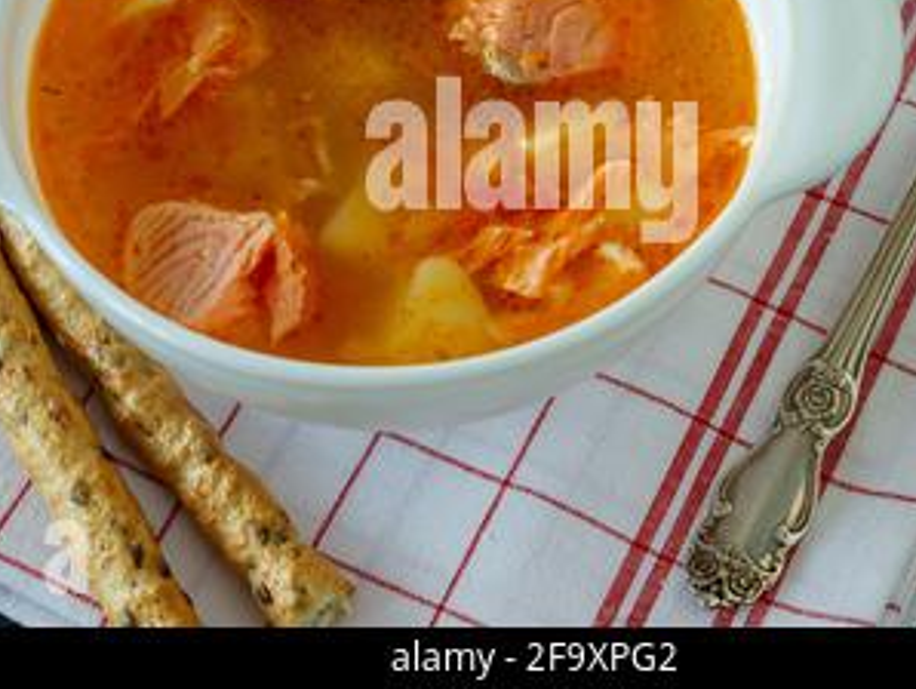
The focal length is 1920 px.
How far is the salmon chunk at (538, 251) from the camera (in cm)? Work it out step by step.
Endpoints: (460, 251), (588, 250)
Physical span ≈ 2.5 cm
Span in pixels = √((588 − 460)² + (251 − 250)²) = 128 px
Distance from the camera = focal length × physical span / span in pixels = 1920 × 2.5 / 128 = 37.5 cm
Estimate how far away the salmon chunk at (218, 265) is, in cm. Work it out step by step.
Endpoints: (122, 273), (313, 273)
Physical span ≈ 3.6 cm
Span in pixels = 313 − 122 = 191 px
Distance from the camera = focal length × physical span / span in pixels = 1920 × 3.6 / 191 = 36.2 cm
